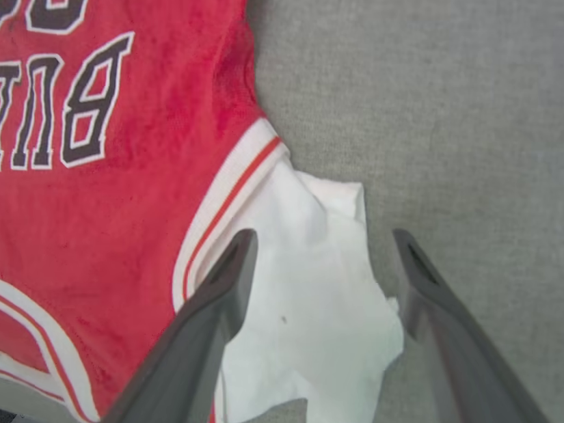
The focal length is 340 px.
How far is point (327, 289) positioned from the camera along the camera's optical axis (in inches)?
5.98

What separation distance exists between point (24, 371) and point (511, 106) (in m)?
0.29

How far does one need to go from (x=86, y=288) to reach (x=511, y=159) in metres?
0.22

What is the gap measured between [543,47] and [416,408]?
0.592 feet

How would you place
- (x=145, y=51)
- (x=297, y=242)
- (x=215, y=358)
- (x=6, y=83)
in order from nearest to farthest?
1. (x=215, y=358)
2. (x=297, y=242)
3. (x=145, y=51)
4. (x=6, y=83)

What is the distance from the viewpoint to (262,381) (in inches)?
6.45

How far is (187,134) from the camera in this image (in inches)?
6.62

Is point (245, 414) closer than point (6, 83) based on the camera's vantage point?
Yes

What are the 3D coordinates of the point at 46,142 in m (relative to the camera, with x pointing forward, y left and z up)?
(0.186, 0.123, 0.036)

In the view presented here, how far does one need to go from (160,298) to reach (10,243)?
94 mm

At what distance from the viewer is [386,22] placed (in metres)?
0.15

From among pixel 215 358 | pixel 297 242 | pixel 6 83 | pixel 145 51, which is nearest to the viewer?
pixel 215 358

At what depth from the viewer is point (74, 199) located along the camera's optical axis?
0.18 metres

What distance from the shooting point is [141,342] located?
0.580 ft

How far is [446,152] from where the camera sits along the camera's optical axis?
0.480 feet

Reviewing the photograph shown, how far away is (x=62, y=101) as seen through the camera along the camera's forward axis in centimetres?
18.3

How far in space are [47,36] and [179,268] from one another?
146mm

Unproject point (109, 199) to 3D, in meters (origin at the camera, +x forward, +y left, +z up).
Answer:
(0.178, 0.087, 0.006)

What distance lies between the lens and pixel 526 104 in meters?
0.14

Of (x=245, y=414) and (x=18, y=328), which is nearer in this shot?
(x=245, y=414)

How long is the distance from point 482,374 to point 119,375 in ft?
0.60

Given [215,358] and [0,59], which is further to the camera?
[0,59]

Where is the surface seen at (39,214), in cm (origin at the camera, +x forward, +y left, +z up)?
(18.8, 12.9, -0.2)
